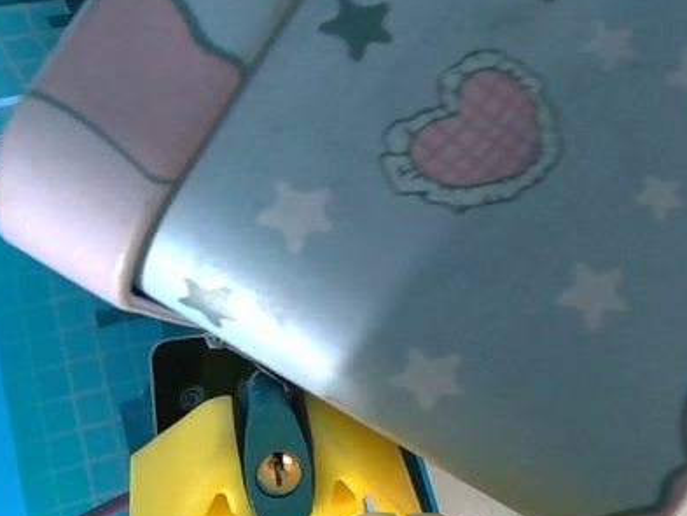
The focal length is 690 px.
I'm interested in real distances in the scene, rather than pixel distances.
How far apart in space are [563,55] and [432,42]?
12 mm

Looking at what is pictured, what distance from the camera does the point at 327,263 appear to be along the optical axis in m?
0.063

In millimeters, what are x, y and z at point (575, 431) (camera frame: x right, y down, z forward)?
(21, 16, 60)

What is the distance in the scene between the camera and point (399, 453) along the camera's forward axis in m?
0.146

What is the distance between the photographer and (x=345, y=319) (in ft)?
0.209

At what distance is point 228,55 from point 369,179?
1.7cm

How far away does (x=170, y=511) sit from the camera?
0.129 metres

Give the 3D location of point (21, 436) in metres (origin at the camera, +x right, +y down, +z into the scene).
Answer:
(-0.345, 0.193, 0.751)

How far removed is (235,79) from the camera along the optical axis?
6.5 cm

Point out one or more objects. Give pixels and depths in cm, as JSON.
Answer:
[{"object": "pastel-blue tin", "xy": [534, 184], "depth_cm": 6.2}, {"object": "padlock", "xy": [273, 473], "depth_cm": 12.2}]

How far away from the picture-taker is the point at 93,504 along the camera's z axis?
0.734 m

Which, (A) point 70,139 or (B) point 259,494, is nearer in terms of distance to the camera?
(A) point 70,139

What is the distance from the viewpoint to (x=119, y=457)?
0.751m

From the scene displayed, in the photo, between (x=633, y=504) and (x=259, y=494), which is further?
(x=259, y=494)

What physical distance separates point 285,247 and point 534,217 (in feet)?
0.075

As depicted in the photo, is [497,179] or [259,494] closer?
[497,179]

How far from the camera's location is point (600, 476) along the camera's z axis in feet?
0.200

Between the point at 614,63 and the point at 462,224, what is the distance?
2.1 cm
